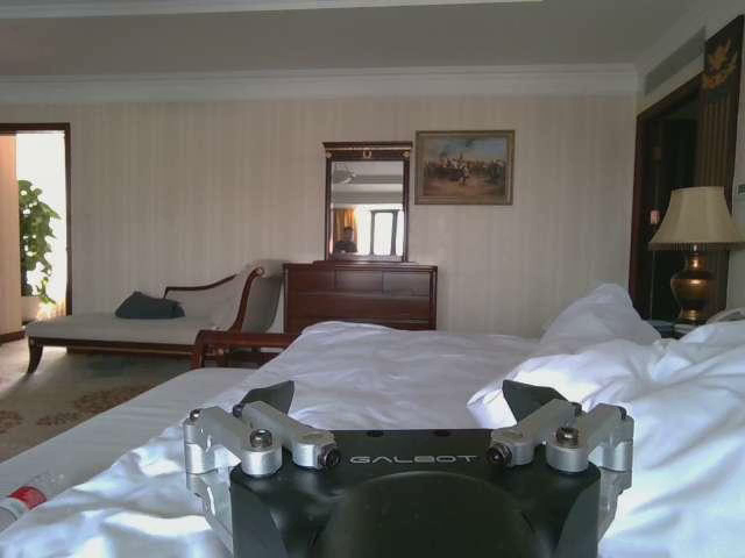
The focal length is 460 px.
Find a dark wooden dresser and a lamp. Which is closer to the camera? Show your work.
Dark wooden dresser: at (394, 295), depth ≈ 326.3 cm
Lamp: at (696, 226), depth ≈ 222.0 cm
Depths: 222.0 < 326.3
Closer: lamp
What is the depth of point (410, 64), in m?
3.485
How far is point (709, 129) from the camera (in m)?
2.538
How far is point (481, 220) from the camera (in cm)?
359.8
